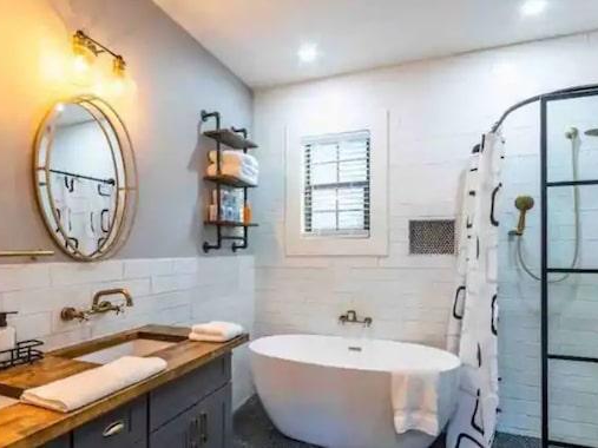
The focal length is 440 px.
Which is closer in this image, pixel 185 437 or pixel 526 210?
pixel 185 437

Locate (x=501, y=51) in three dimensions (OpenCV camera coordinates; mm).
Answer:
(1426, -1220, 3220)

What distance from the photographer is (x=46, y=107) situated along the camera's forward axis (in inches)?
70.1

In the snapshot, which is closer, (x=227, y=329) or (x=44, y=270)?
(x=44, y=270)

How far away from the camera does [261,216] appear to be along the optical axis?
382 centimetres

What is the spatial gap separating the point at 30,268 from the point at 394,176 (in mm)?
2579

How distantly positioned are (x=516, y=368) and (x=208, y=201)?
7.88ft

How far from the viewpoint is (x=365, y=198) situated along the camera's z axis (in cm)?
358

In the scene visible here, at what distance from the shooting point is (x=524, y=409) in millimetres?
3091

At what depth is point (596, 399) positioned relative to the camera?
2914 millimetres

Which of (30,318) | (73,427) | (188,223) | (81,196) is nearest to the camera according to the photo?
(73,427)

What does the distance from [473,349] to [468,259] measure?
559mm

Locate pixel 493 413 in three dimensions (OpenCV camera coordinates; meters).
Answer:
(1.16, 1.13, 2.72)

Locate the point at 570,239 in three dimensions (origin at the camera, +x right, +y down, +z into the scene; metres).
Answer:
(1.72, 0.10, 2.93)

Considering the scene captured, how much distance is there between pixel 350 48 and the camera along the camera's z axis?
3.18 metres

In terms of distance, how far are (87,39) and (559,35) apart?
9.67 ft

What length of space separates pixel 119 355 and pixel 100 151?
0.98 meters

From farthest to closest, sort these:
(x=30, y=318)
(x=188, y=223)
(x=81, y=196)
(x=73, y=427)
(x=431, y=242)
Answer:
(x=431, y=242) > (x=188, y=223) > (x=81, y=196) > (x=30, y=318) > (x=73, y=427)

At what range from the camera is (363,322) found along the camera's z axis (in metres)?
3.48

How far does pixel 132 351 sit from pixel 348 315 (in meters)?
1.83

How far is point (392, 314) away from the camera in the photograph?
3.42 meters

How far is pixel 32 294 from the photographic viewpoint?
1672mm

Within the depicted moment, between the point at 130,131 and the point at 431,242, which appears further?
the point at 431,242
